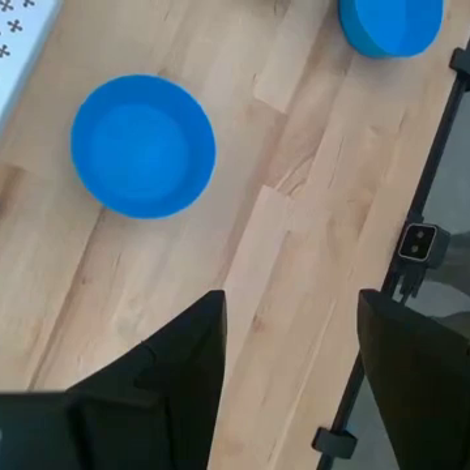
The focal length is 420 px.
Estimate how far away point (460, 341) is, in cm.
7.6
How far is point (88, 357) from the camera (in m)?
0.393
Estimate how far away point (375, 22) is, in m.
0.487
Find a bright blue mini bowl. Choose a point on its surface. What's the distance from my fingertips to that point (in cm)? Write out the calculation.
Where the fingertips would meet: pixel (295, 313), depth ≈ 11.0 cm
Bright blue mini bowl: pixel (141, 136), depth ≈ 39.4 cm
Forward = object depth - fingertip depth = 39.4 - 11.0 = 28.4 cm
Right of the fingertips ≈ -11.7 cm
Down from the fingertips ≈ -11.5 cm
Total distance = sqrt(forward^2 + right^2 + down^2) = sqrt(28.4^2 + (-11.7)^2 + (-11.5)^2) = 32.8 cm
